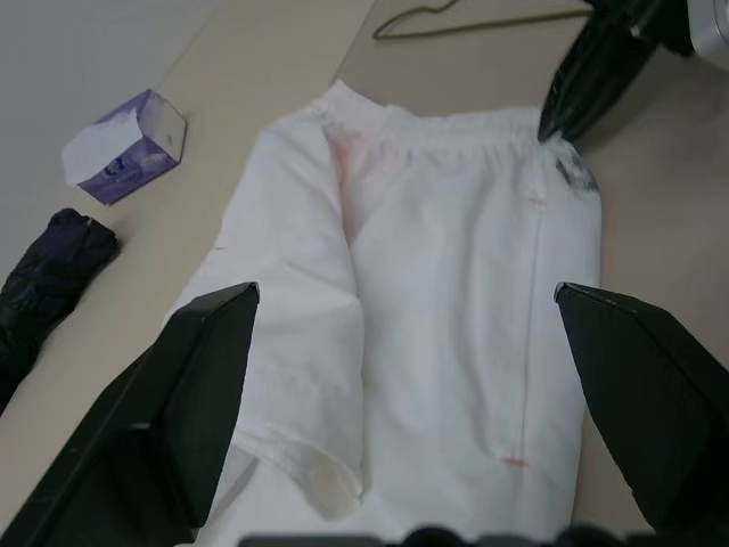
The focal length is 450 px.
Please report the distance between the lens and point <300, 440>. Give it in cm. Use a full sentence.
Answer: Looking through the camera, point <300, 440> is about 20.1 cm away.
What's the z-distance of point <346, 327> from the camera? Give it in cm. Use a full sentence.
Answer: Point <346, 327> lies at roughly 23.5 cm from the camera.
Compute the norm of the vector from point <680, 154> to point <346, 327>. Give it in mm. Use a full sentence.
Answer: distance from point <680, 154> to point <346, 327> is roughly 190 mm
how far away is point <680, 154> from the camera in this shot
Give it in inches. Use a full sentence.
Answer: The distance between the lens and point <680, 154> is 8.6 in.
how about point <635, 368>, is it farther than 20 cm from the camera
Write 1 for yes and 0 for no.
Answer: 0
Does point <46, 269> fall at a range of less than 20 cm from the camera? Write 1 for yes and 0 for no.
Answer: 0
